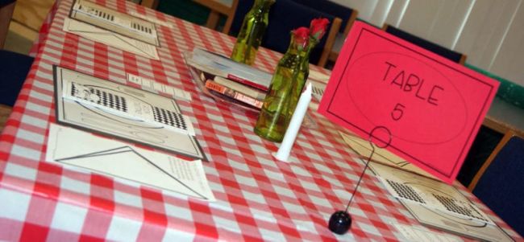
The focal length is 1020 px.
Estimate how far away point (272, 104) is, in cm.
183.9
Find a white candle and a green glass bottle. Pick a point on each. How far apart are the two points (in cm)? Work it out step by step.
White candle: at (294, 125), depth ≈ 172.4 cm
Green glass bottle: at (283, 93), depth ≈ 183.6 cm
Gap across the image ≈ 6.0 cm
Depth gap = 183.6 − 172.4 = 11.2 cm
Distance = √(gap across the image² + depth gap²) = √(6.0² + 11.2²) = 12.7 cm
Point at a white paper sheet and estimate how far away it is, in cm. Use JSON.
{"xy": [126, 162], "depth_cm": 145.4}
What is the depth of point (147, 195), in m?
1.384
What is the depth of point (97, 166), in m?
1.400
